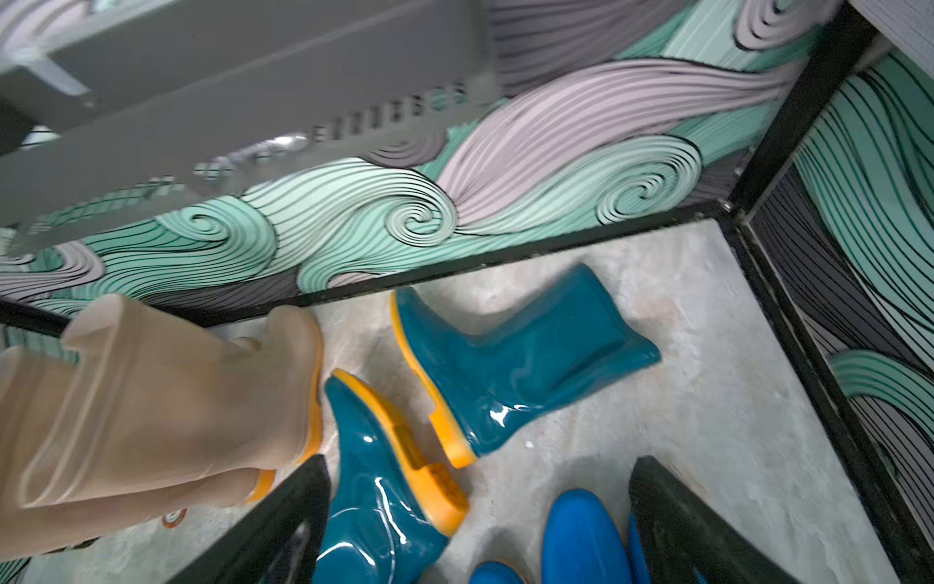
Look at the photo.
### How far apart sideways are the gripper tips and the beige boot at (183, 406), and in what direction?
27cm to the left

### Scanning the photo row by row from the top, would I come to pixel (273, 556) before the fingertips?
no

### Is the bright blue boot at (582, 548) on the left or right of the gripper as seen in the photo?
right

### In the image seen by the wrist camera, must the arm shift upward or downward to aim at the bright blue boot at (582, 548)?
down

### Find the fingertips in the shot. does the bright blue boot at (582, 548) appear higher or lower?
lower

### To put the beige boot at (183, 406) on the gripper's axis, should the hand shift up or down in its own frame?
down

